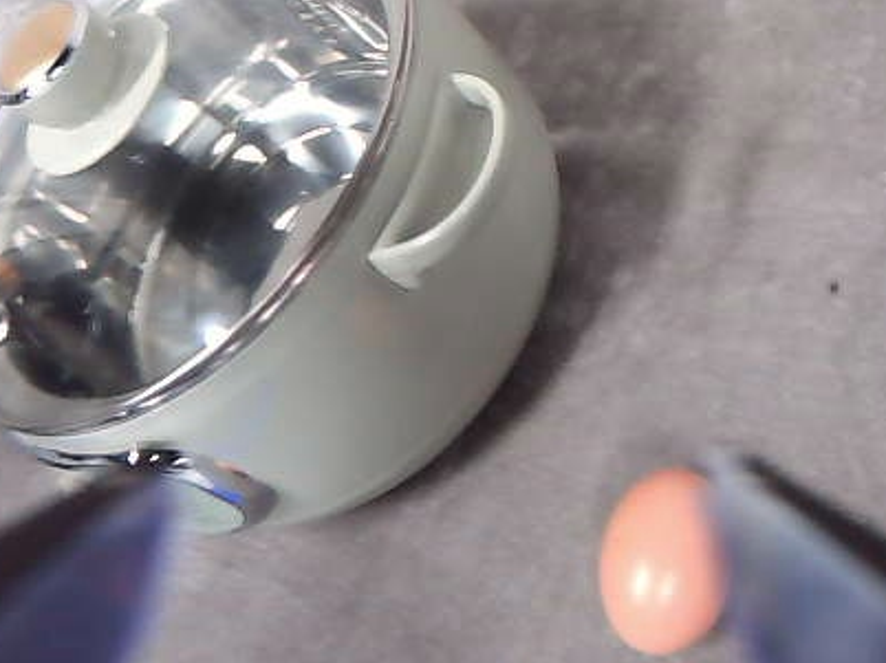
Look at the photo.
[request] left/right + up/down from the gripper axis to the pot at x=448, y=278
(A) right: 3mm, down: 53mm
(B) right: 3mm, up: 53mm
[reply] (A)
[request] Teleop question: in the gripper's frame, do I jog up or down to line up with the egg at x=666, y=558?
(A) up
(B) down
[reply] (B)
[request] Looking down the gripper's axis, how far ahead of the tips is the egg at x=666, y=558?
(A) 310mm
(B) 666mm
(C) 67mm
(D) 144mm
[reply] (D)
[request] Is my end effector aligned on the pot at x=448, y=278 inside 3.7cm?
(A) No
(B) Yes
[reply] (A)
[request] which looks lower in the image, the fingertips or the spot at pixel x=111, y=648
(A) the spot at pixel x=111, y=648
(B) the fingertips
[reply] (A)
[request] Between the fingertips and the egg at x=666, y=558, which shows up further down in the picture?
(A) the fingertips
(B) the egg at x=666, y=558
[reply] (B)
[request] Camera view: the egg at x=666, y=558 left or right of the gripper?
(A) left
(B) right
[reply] (B)
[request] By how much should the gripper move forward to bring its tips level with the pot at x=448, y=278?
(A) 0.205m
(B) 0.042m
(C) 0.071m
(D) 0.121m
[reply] (A)
